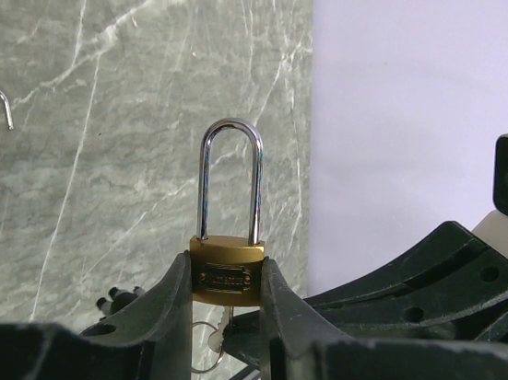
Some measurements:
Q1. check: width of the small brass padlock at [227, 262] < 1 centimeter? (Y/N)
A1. N

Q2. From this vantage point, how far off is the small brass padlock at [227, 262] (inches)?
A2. 5.5 inches

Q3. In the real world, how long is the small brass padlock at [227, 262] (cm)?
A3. 7.3 centimeters

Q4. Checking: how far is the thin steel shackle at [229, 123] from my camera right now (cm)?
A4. 13.5 centimeters

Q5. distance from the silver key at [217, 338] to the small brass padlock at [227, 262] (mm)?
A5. 40 millimeters

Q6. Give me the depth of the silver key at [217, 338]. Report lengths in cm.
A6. 15.9 centimeters

